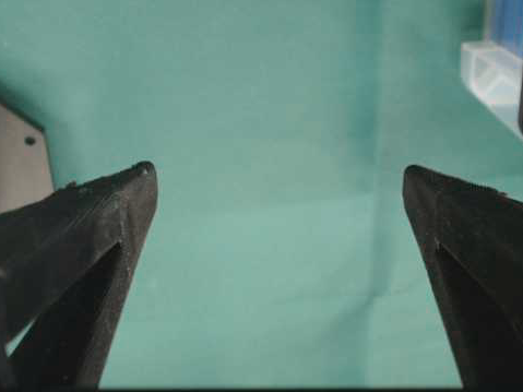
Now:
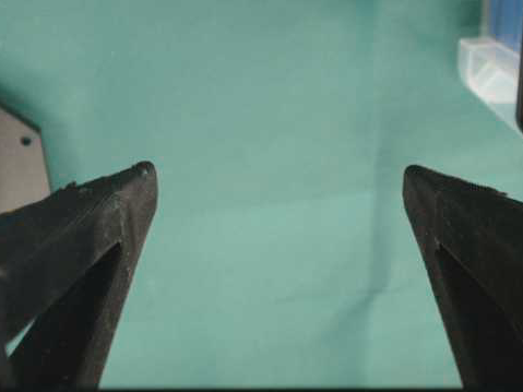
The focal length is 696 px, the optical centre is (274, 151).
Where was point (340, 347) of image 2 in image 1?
[340, 349]
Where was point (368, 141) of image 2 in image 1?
[370, 143]
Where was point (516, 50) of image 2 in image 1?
[520, 55]
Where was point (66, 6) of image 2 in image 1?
[70, 6]
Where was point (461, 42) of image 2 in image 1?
[463, 46]
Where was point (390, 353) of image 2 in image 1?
[390, 354]
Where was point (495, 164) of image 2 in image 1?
[496, 167]
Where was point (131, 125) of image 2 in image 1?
[134, 125]
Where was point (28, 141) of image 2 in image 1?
[33, 141]
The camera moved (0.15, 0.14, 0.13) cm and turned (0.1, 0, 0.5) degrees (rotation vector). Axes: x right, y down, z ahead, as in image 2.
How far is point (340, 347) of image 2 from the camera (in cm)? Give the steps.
Match in image 1: (340, 349)
Lens distortion: small
Without the rotation = (340, 349) rotated by (-0.1, 0, -0.5) degrees = (342, 350)
Shift in y = 350 - 347 = 3 px, too small to triangulate
Depth ≈ 47.7 cm
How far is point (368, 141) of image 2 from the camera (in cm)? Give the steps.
Match in image 1: (370, 143)
Lens distortion: small
Without the rotation = (370, 143) rotated by (-0.1, 0, -0.5) degrees = (370, 143)
Shift in x = 370 - 368 = 2 px, too small to triangulate
Depth ≈ 41.4 cm
